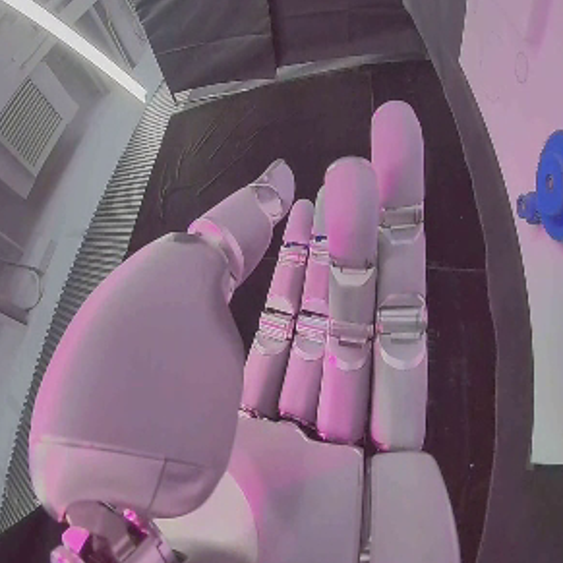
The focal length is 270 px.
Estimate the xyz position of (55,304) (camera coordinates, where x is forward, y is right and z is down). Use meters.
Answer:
(1.034, -1.172, 0.116)

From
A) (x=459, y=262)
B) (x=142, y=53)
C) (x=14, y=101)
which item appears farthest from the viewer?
(x=142, y=53)

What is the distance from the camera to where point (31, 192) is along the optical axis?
114.3cm

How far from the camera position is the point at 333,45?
3.172ft

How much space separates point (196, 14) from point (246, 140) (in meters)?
0.536

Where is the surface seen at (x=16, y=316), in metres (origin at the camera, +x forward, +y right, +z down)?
(0.991, -1.496, 0.190)

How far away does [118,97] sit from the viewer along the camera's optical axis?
5.184 ft

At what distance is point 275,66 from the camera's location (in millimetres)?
1085

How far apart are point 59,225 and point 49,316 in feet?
1.620

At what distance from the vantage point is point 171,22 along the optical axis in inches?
35.66

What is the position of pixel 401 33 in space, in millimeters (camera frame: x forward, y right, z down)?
(855, 534, -785)

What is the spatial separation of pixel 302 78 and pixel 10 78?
167.4 centimetres

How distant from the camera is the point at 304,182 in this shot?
891mm

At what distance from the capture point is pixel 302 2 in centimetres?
83.5

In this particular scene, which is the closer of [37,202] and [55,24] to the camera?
[55,24]

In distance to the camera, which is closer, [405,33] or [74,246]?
[405,33]

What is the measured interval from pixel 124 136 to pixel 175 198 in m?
0.899

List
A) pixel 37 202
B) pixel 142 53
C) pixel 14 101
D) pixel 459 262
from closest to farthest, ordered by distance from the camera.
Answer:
pixel 459 262, pixel 14 101, pixel 37 202, pixel 142 53

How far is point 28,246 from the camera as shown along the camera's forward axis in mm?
1149

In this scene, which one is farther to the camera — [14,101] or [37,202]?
[37,202]

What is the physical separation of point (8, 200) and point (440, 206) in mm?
2195

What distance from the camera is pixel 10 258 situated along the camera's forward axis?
3.464ft

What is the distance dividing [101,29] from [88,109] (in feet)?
2.068
